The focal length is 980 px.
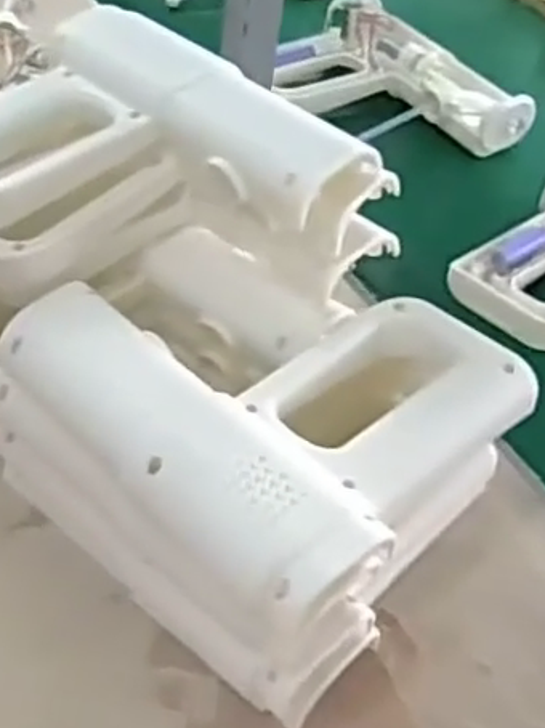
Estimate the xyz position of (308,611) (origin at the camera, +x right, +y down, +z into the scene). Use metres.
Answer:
(0.013, 0.097, 0.408)

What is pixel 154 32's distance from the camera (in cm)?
54.7

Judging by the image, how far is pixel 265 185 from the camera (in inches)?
19.19

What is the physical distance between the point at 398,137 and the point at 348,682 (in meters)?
0.500

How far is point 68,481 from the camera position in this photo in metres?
0.498

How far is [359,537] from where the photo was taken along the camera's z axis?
1.375 feet

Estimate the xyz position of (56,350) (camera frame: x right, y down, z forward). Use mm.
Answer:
(-106, -7, 475)

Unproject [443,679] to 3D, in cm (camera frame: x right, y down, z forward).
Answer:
(7.9, 14.9, 50.6)

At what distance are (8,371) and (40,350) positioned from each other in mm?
28

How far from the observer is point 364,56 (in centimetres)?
90.1

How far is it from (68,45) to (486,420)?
0.315 m

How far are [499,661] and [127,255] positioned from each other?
28.4cm

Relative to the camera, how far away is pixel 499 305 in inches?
26.55

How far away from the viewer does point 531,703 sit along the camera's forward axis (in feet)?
1.650

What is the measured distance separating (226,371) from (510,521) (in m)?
0.171

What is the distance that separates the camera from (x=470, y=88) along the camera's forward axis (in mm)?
846

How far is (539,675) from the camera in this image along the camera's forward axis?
50.9 cm
